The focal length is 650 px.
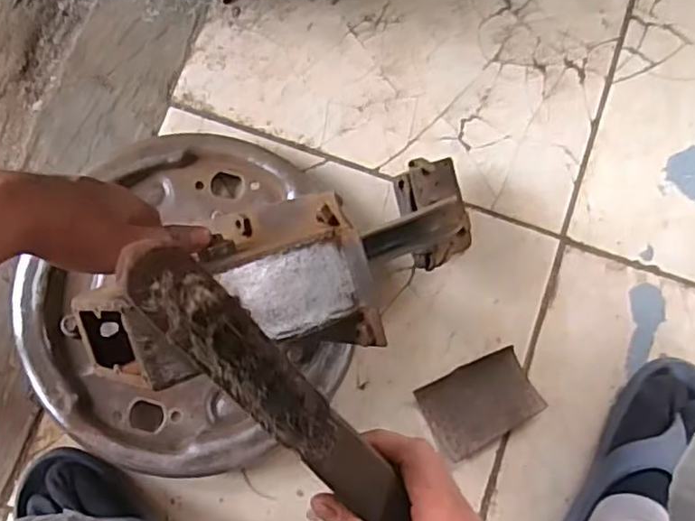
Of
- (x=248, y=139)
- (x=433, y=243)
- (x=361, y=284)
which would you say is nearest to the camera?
(x=361, y=284)

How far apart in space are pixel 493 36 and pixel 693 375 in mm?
371

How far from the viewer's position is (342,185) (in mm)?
629

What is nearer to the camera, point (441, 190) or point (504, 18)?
point (441, 190)

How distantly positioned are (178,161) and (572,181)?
37.8 cm

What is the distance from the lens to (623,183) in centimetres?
66.5

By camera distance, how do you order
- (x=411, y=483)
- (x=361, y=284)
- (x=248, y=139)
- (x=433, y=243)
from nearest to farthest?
(x=411, y=483) → (x=361, y=284) → (x=433, y=243) → (x=248, y=139)

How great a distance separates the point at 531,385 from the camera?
0.617 meters

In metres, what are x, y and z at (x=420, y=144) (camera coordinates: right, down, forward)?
(0.070, -0.113, 0.653)

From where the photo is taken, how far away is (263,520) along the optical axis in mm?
582

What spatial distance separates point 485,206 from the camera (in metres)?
0.648

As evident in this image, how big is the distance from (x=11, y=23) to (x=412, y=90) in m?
0.412

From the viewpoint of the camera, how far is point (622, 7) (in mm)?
690

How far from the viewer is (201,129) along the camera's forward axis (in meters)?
0.633

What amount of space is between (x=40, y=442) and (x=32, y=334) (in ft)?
0.345

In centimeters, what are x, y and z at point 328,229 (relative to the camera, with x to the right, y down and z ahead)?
(-1.2, -1.9, 39.8)

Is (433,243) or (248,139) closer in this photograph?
(433,243)

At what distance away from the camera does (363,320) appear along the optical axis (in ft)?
1.341

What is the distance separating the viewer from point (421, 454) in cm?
34.9

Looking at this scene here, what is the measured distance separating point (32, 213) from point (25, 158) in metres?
0.352

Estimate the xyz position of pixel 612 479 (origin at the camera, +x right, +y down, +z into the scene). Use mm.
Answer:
(219, 183, 567)

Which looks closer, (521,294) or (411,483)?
(411,483)

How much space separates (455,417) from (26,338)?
1.291 ft
